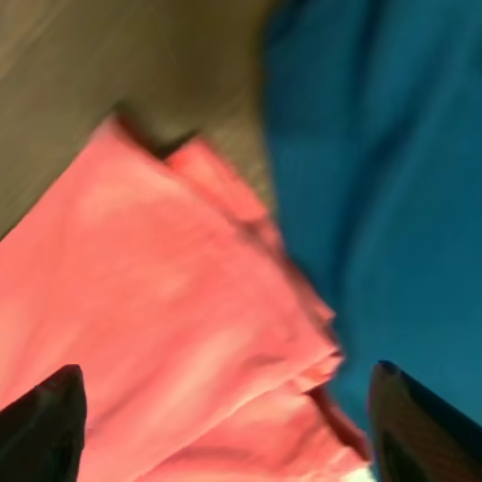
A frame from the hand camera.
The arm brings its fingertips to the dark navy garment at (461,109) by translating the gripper 11 centimetres to the right, 4 centimetres up and 13 centimetres forward.
